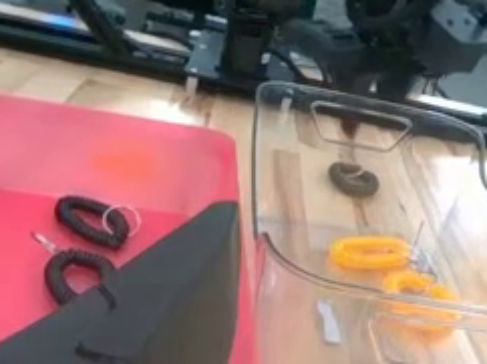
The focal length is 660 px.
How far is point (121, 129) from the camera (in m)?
0.446
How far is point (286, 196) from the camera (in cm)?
55.0
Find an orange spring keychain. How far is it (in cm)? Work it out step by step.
Location: (367, 252)
Opposite edges: (331, 253), (409, 253)
Size in pixels = 409 - 331 = 78 px
Actual size ≈ 5.9 cm
Depth = focal length * actual size / size in pixels = 660 * 5.9 / 78 = 49.9 cm
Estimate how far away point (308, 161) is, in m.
0.616
